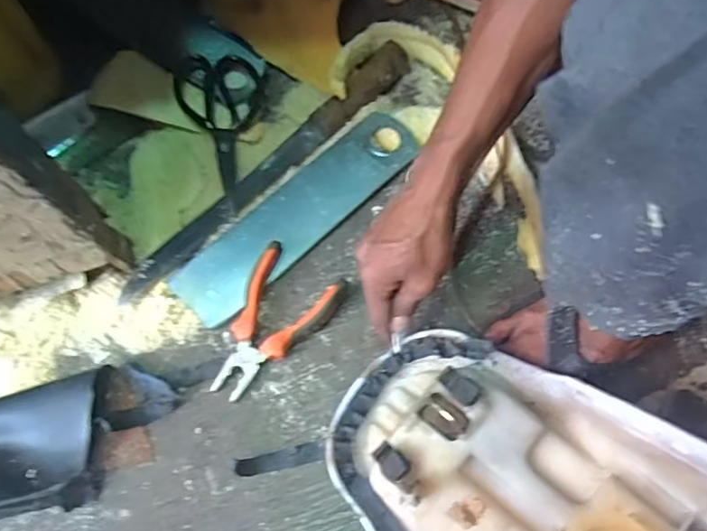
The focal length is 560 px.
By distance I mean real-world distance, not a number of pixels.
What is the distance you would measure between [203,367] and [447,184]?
11.42 inches

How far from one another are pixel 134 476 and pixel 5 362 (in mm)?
173

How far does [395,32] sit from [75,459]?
1.843 feet

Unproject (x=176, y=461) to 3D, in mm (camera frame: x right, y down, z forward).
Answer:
(-162, 182, 500)

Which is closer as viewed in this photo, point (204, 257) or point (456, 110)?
point (456, 110)

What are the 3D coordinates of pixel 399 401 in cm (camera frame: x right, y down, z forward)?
(4.3, 12.6, 49.7)

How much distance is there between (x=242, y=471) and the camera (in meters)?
0.491

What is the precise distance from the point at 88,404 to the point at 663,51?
1.656ft

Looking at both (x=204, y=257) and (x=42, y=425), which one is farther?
(x=204, y=257)

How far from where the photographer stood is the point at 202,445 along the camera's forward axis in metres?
0.505

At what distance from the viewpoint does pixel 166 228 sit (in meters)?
0.601

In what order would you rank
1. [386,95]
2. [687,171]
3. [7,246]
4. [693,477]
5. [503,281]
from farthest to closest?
[386,95] → [503,281] → [7,246] → [693,477] → [687,171]

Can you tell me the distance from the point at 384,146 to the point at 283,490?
1.244ft

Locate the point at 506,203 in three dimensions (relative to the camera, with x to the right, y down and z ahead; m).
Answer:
(0.168, -0.064, 0.613)

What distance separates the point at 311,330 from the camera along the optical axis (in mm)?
541

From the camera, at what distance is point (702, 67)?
15.4 centimetres

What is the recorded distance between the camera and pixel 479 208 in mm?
610

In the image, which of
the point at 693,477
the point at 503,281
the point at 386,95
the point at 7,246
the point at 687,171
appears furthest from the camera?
the point at 386,95

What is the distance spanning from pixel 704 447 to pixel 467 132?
293 millimetres

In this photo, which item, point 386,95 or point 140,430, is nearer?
point 140,430

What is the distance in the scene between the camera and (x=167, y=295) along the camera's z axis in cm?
57.2

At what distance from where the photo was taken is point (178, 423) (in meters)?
0.517

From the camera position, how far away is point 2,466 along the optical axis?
47.6 centimetres
